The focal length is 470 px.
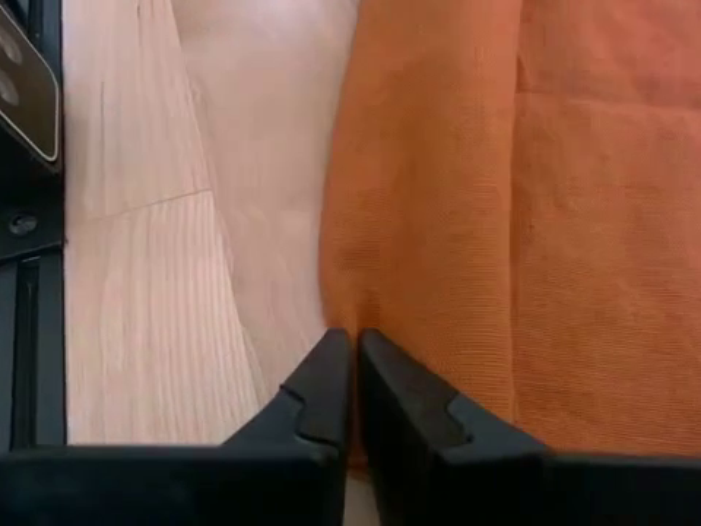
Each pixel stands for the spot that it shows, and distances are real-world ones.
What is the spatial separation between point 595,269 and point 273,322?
0.081m

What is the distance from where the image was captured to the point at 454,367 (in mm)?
104

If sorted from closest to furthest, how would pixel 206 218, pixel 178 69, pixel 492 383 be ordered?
pixel 492 383, pixel 206 218, pixel 178 69

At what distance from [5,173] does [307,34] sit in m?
0.111

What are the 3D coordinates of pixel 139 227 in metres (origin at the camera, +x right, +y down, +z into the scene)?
(-0.060, -0.010, 0.131)

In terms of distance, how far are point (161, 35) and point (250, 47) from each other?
0.122ft

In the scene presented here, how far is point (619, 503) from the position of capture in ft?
0.124

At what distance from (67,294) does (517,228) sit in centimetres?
12.1

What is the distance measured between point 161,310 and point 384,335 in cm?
5.7

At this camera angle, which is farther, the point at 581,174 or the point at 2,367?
the point at 581,174

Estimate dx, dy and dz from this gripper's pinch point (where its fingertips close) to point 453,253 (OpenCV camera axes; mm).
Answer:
(23, -21, 6)

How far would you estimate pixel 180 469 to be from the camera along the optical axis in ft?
0.111

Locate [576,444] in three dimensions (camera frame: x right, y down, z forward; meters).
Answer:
(0.048, 0.039, 0.104)

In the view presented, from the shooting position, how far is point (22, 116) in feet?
0.390

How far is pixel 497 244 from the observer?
0.116m

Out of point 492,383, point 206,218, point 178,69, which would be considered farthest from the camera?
point 178,69

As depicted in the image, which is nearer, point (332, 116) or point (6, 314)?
point (6, 314)

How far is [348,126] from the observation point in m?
0.144

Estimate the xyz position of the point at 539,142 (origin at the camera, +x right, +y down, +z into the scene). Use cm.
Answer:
(5.4, -3.5, 14.2)

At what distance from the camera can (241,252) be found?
0.126 meters

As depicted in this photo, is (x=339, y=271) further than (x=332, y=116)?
No

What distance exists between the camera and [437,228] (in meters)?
0.120

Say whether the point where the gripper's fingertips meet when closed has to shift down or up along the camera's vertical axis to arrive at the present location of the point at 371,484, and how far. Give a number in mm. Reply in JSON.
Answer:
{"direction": "down", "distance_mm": 27}

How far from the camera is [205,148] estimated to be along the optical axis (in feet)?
0.477

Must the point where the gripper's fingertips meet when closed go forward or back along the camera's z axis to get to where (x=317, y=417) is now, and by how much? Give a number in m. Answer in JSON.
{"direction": "back", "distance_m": 0.045}

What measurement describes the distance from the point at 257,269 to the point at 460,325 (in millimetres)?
53

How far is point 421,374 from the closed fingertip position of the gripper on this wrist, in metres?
0.029
